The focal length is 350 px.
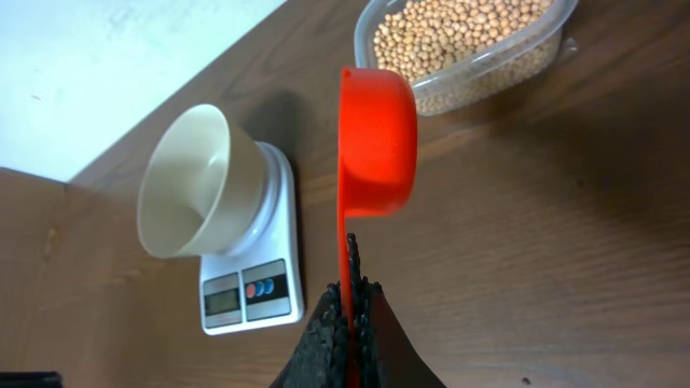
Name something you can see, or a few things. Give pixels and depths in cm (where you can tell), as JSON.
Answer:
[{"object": "bowl", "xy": [194, 177], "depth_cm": 44.0}, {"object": "scoop", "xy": [376, 140]}, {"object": "white wall", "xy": [97, 65], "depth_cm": 60.5}, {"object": "clear plastic tub", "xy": [473, 74]}]

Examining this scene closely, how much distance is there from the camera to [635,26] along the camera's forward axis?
0.805ft

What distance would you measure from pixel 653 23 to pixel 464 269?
0.707ft

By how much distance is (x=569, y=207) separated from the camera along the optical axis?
0.238 meters

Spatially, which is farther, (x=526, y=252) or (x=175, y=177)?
(x=175, y=177)

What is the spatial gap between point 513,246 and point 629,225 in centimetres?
6.8

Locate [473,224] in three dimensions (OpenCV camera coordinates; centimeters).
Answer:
(10.3, 2.6, 27.4)

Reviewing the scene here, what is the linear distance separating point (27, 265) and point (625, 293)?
44.81 inches

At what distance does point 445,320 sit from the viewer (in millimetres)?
266

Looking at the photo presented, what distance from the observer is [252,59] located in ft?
1.783

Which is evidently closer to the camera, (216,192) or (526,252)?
(526,252)

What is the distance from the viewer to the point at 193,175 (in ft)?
1.442

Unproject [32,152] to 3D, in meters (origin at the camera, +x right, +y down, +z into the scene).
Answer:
(-0.730, -0.093, 0.818)

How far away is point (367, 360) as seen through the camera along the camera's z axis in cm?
6.5

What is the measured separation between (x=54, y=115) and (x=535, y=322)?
2.944 ft

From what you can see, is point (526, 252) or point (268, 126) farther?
point (268, 126)

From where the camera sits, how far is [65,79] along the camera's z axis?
2.049 feet

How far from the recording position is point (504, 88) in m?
0.288
